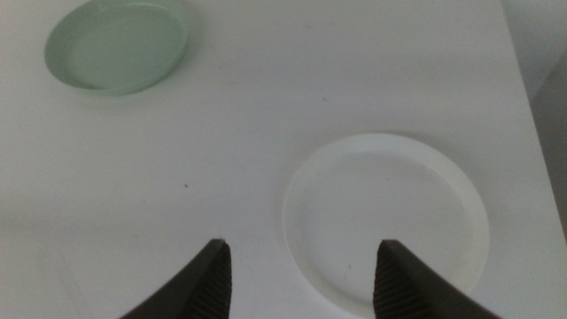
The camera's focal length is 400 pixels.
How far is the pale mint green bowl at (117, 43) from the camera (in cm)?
56.3
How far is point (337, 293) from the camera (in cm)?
34.6
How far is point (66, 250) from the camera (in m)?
0.388
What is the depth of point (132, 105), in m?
0.488
